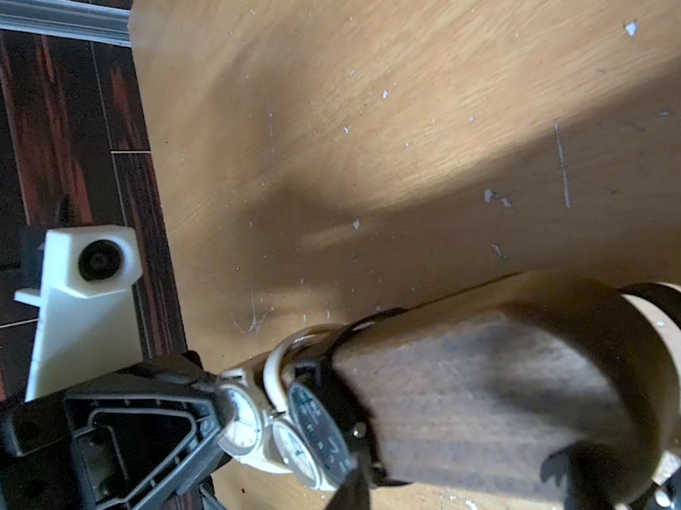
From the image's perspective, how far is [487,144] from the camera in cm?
18.8

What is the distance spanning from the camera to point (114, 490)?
9.24 inches

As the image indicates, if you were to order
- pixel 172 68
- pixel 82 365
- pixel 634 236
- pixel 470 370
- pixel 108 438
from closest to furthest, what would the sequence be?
pixel 470 370
pixel 634 236
pixel 108 438
pixel 82 365
pixel 172 68

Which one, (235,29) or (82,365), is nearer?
(82,365)

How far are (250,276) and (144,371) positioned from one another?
0.229 metres

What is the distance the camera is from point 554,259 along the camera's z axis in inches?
6.55

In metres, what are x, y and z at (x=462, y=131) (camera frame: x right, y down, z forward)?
(0.058, -0.055, 0.201)

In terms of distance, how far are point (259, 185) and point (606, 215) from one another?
1.094ft

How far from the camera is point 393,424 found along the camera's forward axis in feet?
0.441

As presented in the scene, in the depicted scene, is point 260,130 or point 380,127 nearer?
point 380,127

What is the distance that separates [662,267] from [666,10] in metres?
0.078

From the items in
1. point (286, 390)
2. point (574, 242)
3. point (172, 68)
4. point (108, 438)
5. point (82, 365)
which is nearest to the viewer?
point (574, 242)

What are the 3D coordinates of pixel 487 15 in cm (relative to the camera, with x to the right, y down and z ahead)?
(6.3, -9.6, 17.8)

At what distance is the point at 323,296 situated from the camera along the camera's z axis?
1.151 feet

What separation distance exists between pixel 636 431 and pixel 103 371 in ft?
0.846

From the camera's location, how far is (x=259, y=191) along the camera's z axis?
1.417ft

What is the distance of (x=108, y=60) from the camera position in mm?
839

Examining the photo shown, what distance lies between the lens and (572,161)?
0.500 ft

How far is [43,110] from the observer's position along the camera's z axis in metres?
0.794

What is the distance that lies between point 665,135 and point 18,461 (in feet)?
0.941

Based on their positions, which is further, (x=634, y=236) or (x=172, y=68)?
(x=172, y=68)

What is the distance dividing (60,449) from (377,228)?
0.582 feet

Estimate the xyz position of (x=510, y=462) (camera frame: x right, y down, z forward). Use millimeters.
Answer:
(38, 44, 95)
